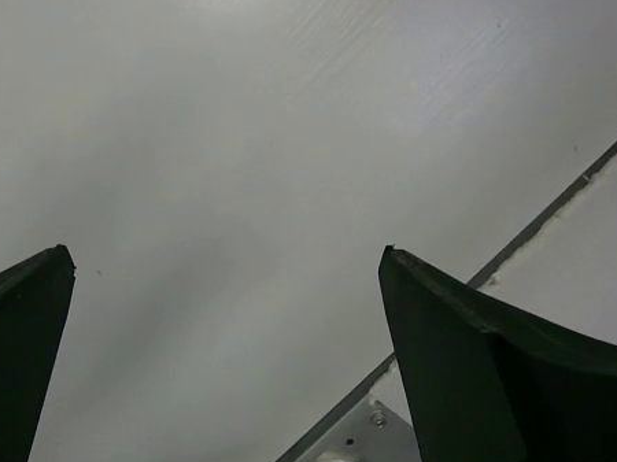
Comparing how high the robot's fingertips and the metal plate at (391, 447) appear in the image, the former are higher.
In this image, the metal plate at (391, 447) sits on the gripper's right.
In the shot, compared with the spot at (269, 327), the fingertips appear higher.
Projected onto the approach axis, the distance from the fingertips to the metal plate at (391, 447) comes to 1.3 in.
